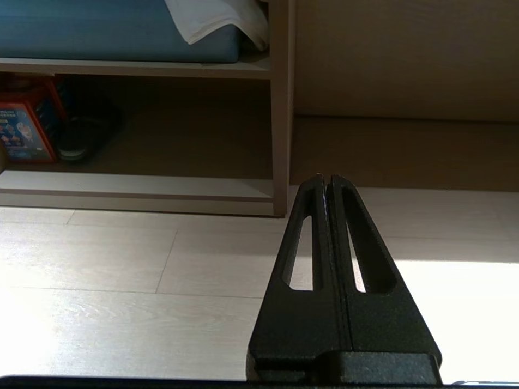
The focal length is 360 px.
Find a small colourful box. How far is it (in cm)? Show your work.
Pixel: (18, 112)
Endpoints: (8, 91), (39, 162)
Size in pixels = sqrt((39 - 8)^2 + (162 - 91)^2) = 77 px
Real size ≈ 19.7 cm
Distance = focal length * real size / size in pixels = 360 * 19.7 / 77 = 92.1 cm
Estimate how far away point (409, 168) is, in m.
1.143
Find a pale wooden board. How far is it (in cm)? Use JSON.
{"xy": [389, 153], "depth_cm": 119.1}
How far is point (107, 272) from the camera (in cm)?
85.2
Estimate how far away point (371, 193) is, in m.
1.057
